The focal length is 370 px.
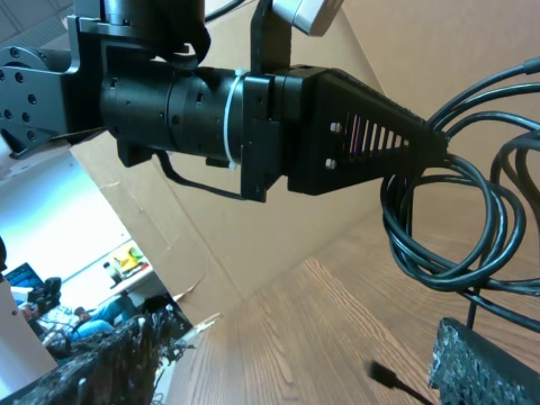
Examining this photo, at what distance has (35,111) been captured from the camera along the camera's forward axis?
0.23 metres

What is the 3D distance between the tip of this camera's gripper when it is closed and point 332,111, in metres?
0.13

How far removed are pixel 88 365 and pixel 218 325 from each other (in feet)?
3.08

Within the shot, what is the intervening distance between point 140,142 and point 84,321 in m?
3.85

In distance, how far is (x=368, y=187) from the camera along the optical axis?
3.375ft

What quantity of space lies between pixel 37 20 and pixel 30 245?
6.559 ft

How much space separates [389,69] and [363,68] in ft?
0.45

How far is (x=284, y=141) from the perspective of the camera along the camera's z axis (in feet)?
0.59

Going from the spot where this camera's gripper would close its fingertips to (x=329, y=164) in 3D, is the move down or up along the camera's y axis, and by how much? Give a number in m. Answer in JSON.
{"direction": "up", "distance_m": 0.055}

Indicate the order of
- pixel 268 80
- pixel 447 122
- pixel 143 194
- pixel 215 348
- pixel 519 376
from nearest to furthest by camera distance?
pixel 519 376 → pixel 268 80 → pixel 447 122 → pixel 215 348 → pixel 143 194

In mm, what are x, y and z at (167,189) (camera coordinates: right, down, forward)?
(-259, -33, 956)

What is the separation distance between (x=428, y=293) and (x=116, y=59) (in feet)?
1.72

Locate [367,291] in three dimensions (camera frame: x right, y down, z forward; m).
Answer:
(0.182, 0.166, 0.665)

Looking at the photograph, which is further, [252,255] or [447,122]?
[252,255]

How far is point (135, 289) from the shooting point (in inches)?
146.41

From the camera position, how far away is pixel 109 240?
12.156ft

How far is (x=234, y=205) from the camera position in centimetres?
98.6

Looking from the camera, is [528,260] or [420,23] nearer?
[528,260]

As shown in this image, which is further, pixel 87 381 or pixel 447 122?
pixel 447 122

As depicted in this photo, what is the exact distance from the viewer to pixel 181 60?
226mm

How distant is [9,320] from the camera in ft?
1.29

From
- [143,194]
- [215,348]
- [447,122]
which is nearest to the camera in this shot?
[447,122]

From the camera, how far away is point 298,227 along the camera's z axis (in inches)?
39.93

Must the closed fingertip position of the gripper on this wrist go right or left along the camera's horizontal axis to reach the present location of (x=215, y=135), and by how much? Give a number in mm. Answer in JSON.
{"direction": "left", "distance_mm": 38}

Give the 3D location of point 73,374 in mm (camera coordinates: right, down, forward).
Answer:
(-33, 29, 65)

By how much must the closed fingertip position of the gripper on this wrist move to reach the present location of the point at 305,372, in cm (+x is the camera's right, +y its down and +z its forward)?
(4.8, 22.9, 46.6)

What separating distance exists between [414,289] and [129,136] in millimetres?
510
